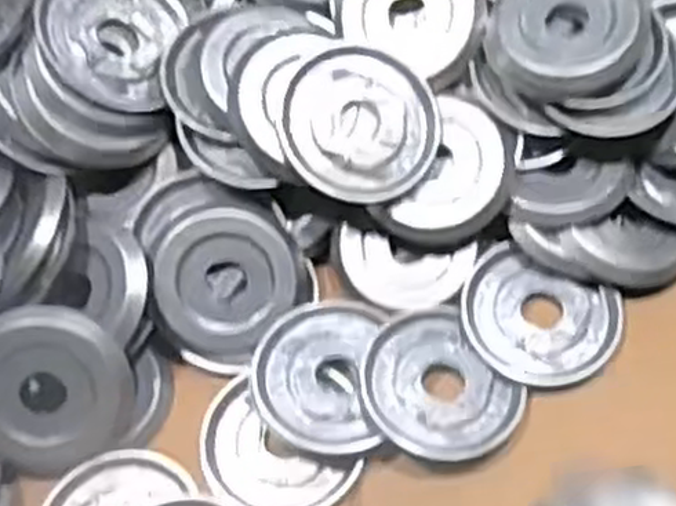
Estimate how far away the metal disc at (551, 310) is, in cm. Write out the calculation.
Edge pixels: (462, 291), (612, 359)
True span ≈ 8.8 cm
Apparent span = √((612 − 462)² + (359 − 291)²) = 165 px
Focal length ≈ 1000 px
Distance from the camera = focal length × true span ÷ apparent span = 1000 × 8.8 ÷ 165 = 53.3 cm
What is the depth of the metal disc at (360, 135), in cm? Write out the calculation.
Edge pixels: (360, 46), (360, 207)
True span ≈ 8.6 cm
Apparent span = 207 − 46 = 161 px
Distance from the camera = focal length × true span ÷ apparent span = 1000 × 8.6 ÷ 161 = 53.4 cm
